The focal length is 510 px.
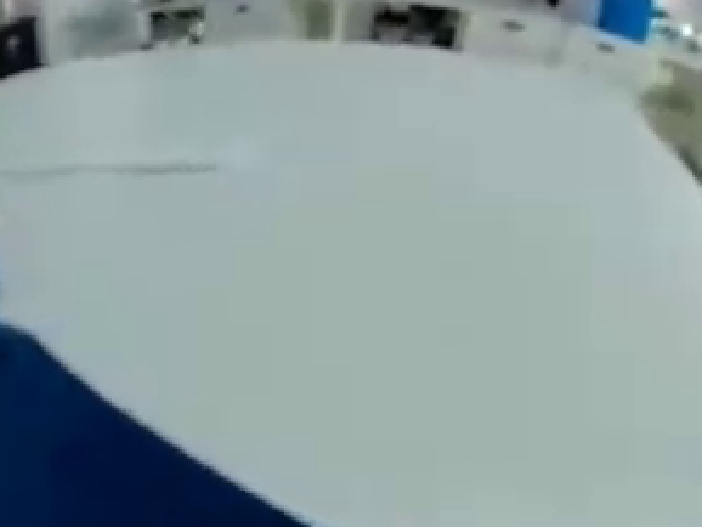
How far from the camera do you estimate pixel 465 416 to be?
0.703 feet

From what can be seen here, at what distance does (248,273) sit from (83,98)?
59.7 cm

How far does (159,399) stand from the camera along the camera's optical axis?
0.223m

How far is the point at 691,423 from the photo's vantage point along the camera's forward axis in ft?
0.677

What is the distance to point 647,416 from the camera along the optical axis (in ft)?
0.692

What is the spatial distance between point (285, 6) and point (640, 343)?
2.273 meters

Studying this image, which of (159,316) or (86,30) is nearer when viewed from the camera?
(159,316)

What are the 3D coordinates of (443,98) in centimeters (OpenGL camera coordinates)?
(10.7, 21.0, -60.9)

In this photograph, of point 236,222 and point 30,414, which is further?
point 236,222

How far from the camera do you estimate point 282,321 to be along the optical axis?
0.872ft

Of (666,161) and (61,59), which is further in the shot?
(61,59)

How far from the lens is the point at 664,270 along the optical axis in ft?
1.045

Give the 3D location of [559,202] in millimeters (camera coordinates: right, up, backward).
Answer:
(166, 55, -390)

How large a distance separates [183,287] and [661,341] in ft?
0.930

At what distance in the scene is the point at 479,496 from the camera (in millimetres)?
181

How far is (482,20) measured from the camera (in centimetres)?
199.3

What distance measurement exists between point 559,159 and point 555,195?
0.293 ft

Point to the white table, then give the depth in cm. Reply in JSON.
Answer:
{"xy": [474, 312], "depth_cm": 27.3}
